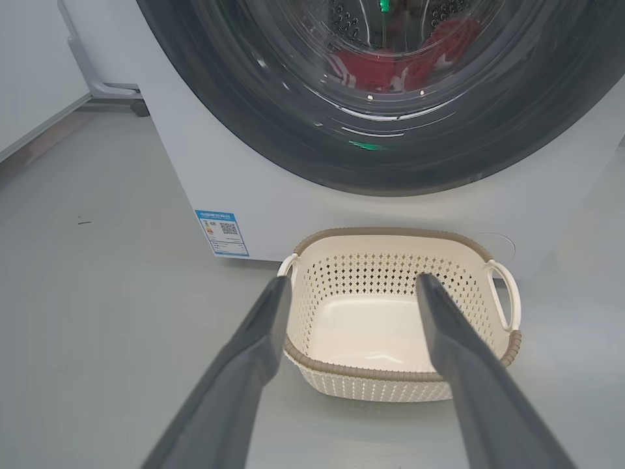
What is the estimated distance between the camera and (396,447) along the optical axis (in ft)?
1.231

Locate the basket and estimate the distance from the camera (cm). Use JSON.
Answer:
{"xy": [388, 233], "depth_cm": 47.6}

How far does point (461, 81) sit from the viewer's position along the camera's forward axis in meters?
0.332

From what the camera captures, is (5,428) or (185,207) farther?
(185,207)

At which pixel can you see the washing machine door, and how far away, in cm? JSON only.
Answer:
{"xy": [226, 110], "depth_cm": 37.0}

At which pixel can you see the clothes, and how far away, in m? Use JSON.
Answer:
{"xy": [381, 69], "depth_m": 0.369}

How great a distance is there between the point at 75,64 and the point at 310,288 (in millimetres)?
979

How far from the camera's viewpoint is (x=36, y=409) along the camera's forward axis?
417 millimetres

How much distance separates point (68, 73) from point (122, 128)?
23.3cm

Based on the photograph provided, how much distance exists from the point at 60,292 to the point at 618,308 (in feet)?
3.051

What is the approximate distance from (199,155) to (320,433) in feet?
1.338

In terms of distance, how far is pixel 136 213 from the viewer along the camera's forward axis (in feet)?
2.196

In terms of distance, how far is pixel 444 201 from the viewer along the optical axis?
0.434m

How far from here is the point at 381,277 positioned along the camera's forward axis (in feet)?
1.708

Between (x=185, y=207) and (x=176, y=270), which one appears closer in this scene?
(x=176, y=270)

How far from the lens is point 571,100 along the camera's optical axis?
272 millimetres

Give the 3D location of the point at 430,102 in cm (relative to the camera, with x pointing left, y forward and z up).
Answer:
(-13.0, 34.4, 14.7)

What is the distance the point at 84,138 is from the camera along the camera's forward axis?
87.8 cm

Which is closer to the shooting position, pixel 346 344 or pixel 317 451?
pixel 317 451

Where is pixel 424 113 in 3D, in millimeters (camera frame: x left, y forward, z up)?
(-123, 343, 134)
